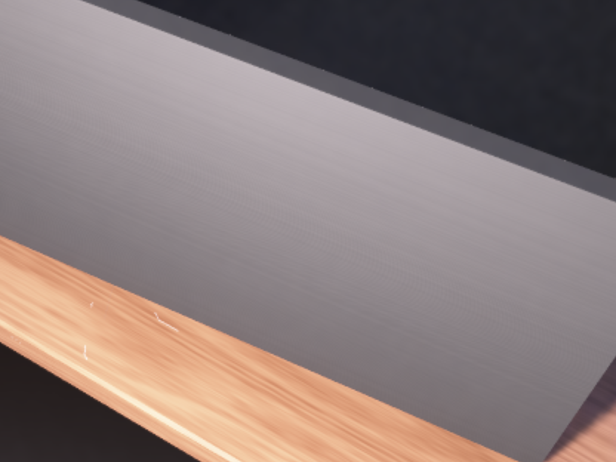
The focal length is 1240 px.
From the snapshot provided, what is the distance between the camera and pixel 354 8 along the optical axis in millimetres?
668

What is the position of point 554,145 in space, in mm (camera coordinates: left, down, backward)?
(-122, -42, -632)

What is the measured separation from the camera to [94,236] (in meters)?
0.548

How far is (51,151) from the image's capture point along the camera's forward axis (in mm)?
495

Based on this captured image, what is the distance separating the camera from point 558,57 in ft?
2.160

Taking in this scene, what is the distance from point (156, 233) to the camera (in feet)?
1.698

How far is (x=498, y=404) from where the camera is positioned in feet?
1.695

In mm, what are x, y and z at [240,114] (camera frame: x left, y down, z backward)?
(22, -38, -411)

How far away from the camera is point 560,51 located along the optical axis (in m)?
0.660

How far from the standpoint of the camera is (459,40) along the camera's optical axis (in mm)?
661

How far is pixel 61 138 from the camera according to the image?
0.481 meters

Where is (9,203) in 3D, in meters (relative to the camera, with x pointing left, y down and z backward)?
(0.136, -0.012, -0.558)
